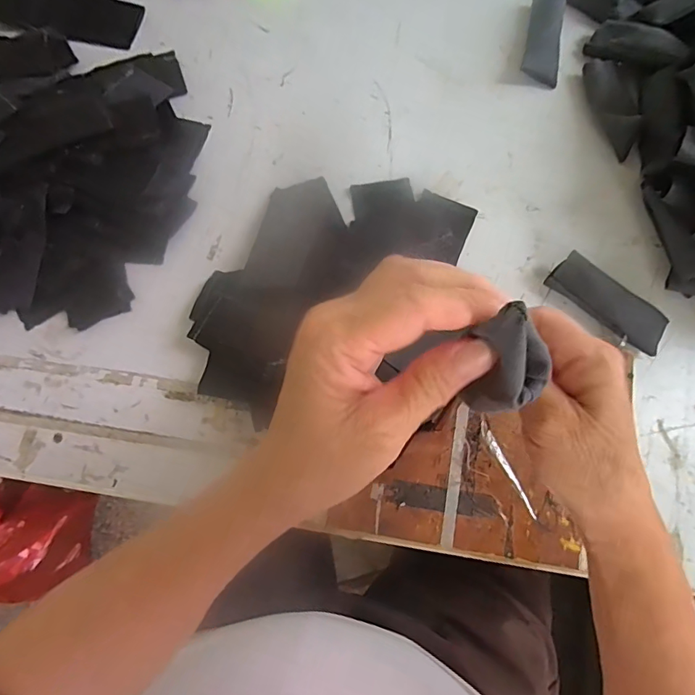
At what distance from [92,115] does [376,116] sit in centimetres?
26.5

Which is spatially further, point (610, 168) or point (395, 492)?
point (610, 168)

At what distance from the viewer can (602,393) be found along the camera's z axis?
200 millimetres

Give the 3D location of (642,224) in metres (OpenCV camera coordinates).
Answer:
(0.275, -0.113, 0.417)

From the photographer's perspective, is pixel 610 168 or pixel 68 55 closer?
pixel 610 168

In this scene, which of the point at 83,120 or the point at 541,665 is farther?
the point at 83,120

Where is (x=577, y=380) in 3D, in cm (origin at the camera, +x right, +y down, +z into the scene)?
(10.7, 1.6, 20.7)

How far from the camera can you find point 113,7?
1.753ft

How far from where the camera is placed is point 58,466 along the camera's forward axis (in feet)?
1.268

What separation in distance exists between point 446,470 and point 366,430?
0.214 meters

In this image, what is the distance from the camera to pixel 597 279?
1.237 ft

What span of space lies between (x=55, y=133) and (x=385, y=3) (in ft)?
1.184

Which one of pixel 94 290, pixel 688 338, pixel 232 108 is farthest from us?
pixel 232 108

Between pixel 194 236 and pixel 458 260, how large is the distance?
0.802 feet

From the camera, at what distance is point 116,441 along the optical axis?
1.280 ft

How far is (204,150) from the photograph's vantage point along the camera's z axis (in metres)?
0.468

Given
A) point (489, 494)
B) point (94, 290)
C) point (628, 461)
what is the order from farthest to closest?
point (94, 290), point (489, 494), point (628, 461)

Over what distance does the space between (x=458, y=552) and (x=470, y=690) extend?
0.340ft

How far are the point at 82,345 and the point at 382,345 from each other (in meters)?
0.350

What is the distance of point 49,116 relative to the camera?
0.444m

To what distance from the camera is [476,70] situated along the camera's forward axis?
48.0 cm

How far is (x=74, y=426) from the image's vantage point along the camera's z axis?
1.305 feet

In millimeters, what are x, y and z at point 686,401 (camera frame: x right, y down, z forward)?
(284, 45, 367)
